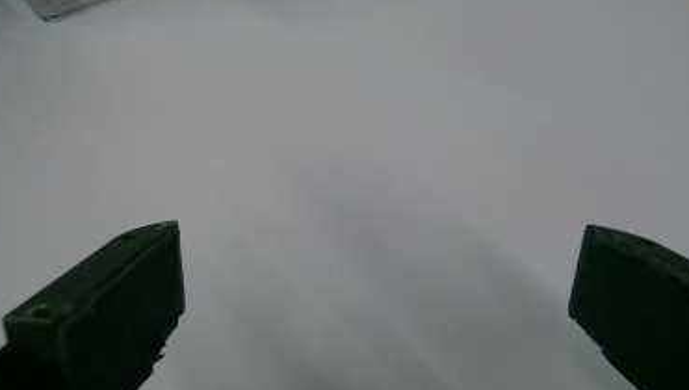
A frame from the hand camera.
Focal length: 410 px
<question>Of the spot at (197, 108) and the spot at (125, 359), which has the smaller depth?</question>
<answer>The spot at (125, 359).</answer>
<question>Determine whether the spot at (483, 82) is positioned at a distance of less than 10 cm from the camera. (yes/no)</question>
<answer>No.</answer>
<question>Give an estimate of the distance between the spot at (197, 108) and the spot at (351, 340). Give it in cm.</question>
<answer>15.1 cm.</answer>
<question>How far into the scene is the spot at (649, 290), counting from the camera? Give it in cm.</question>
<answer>7.3 cm.</answer>
